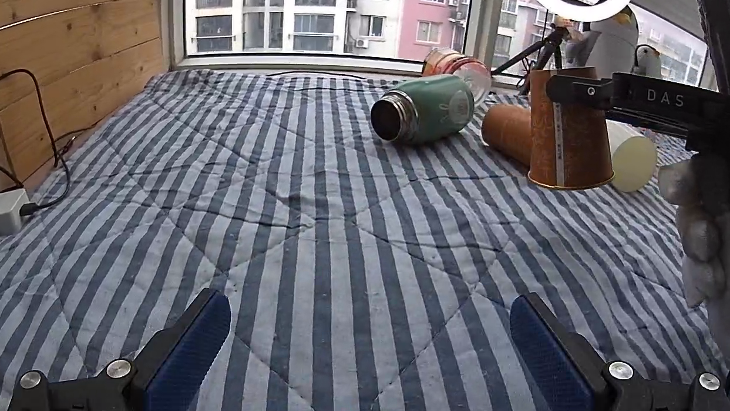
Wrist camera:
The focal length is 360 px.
toward the green flask, the camera-relative depth direction for the brown paper cup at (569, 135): farther
The brown paper cup is placed, relative to the green flask, to the right in this shot.
